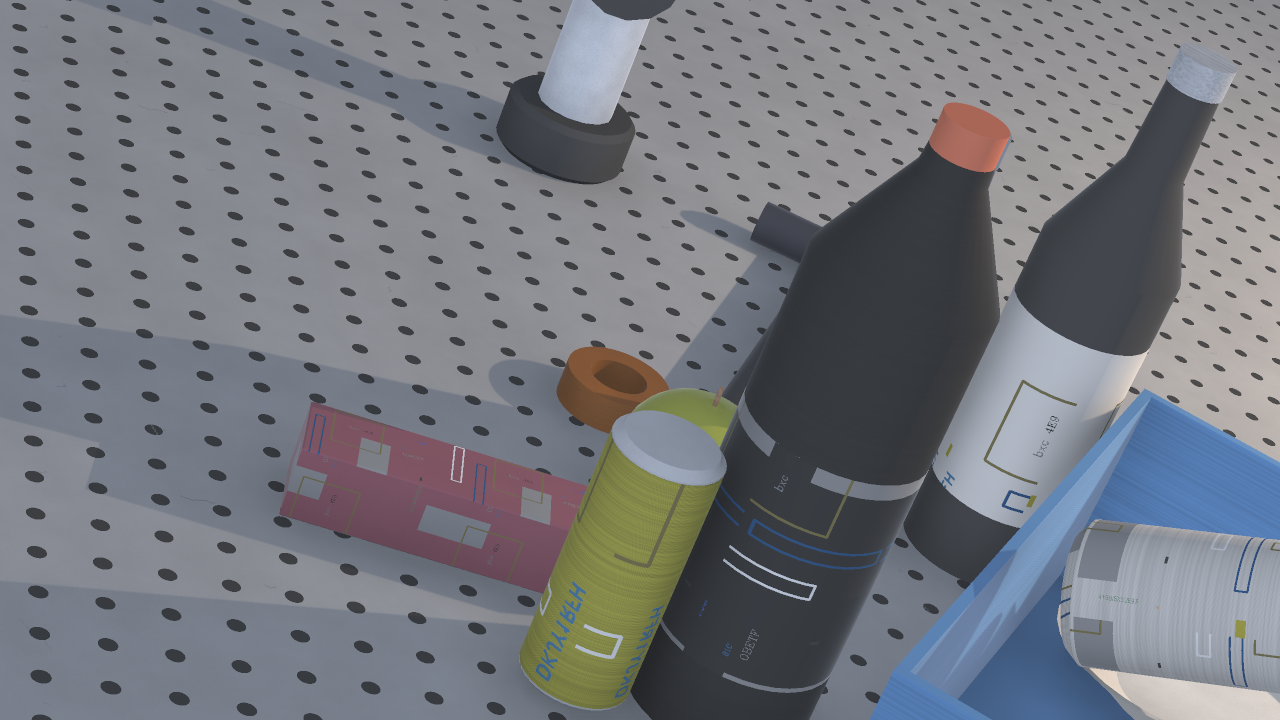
<question>How much distance separates the camera from the box @ <429, 498>? Report lengths in feet.</question>
<answer>Estimated at 4.4 ft.</answer>
<question>What is the depth value of the bottle @ <834, 437>? Report lengths in feet.</question>
<answer>Approximately 4.0 ft.</answer>
<question>Please compute the straight-line distance between the box @ <429, 498> and the can @ <621, 560>. Report lengths in feet.</question>
<answer>About 0.4 ft apart.</answer>
<question>What is the direct line distance between the bottle @ <834, 437> and the point at <517, 137>? Report lengths in feet.</question>
<answer>I'd say 1.9 ft.</answer>
<question>Depth of the point at <300, 166> from the viewer? Report lengths in feet.</question>
<answer>The camera is 5.4 ft from the point at <300, 166>.</answer>
<question>Determine whether the can @ <621, 560> is located at a distance greater than 2 ft from the camera. Yes or no?</question>
<answer>Yes</answer>
<question>The point at <701, 606> — depth? Report lengths in feet.</question>
<answer>Looks like 4.2 ft.</answer>
